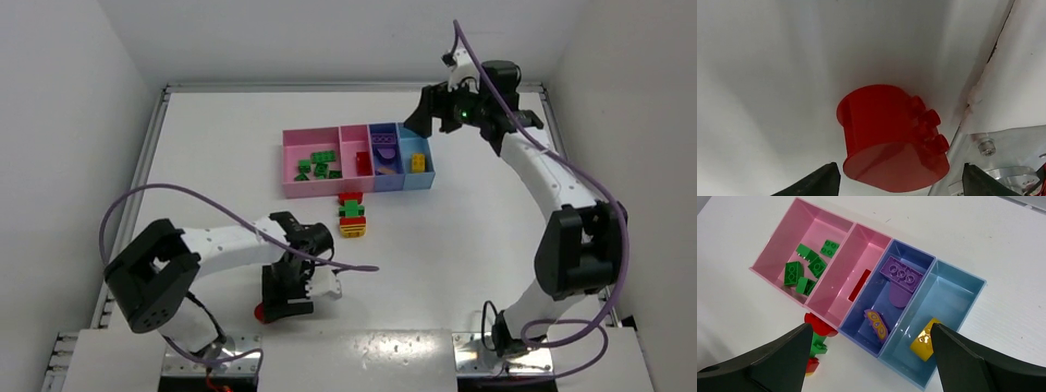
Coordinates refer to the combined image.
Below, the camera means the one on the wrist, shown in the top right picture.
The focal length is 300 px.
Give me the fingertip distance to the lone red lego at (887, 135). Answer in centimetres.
3.1 cm from the fingertips.
